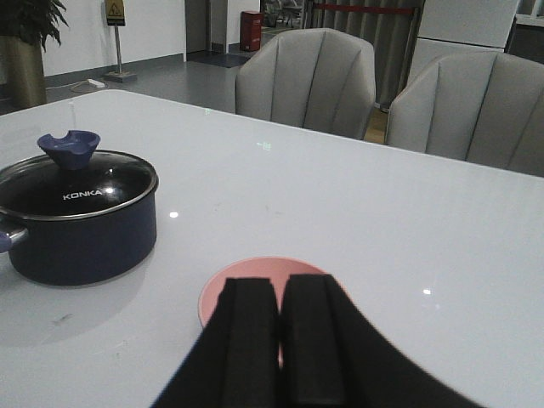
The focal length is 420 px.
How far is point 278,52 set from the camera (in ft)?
4.723

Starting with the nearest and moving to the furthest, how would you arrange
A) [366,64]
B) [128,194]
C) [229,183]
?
[128,194]
[229,183]
[366,64]

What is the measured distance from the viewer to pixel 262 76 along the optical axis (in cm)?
143.8

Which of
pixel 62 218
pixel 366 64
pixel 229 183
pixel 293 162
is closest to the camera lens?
pixel 62 218

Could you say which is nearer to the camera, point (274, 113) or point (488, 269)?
point (488, 269)

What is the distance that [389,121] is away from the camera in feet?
4.050

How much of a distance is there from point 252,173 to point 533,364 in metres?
0.485

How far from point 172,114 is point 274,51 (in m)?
0.576

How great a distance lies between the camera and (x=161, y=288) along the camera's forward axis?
0.457m

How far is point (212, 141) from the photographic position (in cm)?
86.9

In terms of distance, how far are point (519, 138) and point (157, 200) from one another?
3.368 ft

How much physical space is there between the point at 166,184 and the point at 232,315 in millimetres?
607

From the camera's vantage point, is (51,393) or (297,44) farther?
(297,44)

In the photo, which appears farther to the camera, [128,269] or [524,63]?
[524,63]

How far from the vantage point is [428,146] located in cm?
128.2

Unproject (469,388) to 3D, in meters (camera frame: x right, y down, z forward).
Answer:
(0.176, 0.172, 0.373)

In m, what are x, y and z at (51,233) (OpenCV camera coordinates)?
(-0.210, 0.038, 0.406)

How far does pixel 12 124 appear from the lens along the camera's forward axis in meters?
0.872

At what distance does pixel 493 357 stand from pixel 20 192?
1.634 feet

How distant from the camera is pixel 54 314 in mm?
414

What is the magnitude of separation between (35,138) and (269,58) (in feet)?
2.771

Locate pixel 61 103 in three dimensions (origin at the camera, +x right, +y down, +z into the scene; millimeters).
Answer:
(-498, -218, 1010)

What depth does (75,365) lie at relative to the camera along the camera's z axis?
0.363 meters
